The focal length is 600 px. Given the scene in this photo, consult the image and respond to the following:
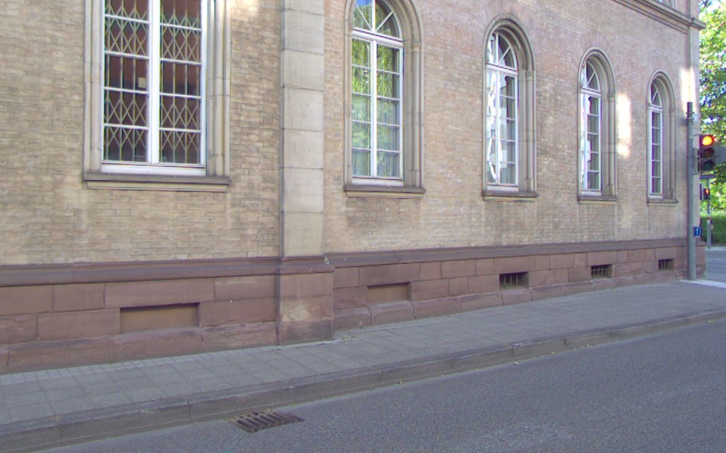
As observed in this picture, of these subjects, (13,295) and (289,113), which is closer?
(13,295)

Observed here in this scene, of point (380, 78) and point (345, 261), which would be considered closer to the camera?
point (345, 261)

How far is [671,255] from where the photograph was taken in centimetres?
1511

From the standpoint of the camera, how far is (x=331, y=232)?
7796mm

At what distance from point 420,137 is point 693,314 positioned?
16.6 feet

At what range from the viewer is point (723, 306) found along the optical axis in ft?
35.7

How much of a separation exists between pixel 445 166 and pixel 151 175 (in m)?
4.81

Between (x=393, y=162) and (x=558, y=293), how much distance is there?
13.4ft

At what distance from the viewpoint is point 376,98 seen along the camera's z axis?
8.85 m

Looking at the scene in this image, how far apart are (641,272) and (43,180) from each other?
12347 mm

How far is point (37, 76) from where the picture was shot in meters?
5.33

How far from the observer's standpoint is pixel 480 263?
996 cm

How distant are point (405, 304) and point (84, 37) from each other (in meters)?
5.30

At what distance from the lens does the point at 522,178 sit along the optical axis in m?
11.0

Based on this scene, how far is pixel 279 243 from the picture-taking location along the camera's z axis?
682 cm

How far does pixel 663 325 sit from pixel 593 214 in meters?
3.60

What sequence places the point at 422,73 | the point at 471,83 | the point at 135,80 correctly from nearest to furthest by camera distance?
the point at 135,80 → the point at 422,73 → the point at 471,83

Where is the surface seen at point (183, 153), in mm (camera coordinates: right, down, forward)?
(-2058, -803, 6692)

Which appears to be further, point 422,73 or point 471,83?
point 471,83

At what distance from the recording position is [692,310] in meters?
10.1

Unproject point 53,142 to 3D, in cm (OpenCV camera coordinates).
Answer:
(-295, -76, 543)

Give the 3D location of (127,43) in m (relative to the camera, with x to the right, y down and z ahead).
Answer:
(-2.55, -1.91, 6.23)

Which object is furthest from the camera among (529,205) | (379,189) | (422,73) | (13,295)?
(529,205)
